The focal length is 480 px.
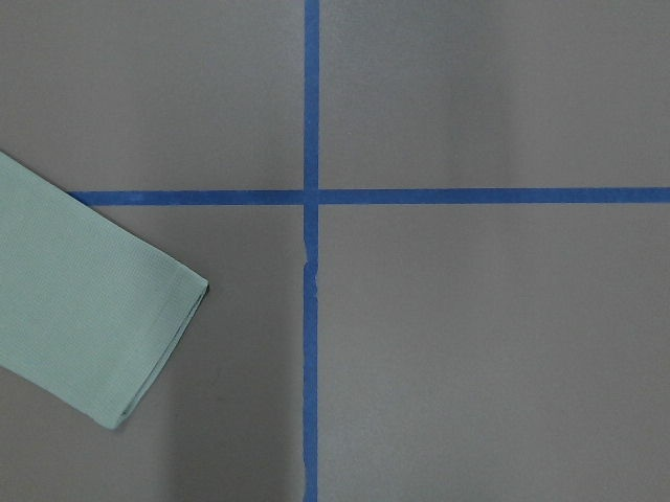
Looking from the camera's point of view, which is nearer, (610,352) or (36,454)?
(610,352)

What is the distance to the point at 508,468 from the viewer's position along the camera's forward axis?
329mm

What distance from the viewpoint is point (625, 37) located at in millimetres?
317

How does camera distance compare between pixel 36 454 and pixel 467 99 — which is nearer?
pixel 467 99

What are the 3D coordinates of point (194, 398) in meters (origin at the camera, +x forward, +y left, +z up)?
(0.339, 0.099, -0.105)

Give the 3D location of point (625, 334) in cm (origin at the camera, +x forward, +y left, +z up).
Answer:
(32.3, -19.3, -5.7)

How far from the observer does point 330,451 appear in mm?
334

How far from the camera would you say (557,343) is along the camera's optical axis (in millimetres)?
325

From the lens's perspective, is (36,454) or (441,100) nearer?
(441,100)

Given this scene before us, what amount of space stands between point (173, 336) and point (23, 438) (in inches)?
5.33

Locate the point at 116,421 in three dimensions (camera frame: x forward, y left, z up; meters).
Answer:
(0.339, 0.154, -0.121)

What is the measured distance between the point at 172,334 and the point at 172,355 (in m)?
0.02

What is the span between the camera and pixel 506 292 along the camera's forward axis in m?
0.33

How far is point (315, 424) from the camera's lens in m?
0.33

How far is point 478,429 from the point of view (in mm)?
329

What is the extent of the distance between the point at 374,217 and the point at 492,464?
18.7cm

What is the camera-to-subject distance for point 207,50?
0.33 meters

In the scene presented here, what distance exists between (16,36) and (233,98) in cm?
16.0

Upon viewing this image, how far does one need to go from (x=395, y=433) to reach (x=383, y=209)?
15.4 centimetres

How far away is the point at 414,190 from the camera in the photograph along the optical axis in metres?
0.33

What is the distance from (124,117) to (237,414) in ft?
0.72
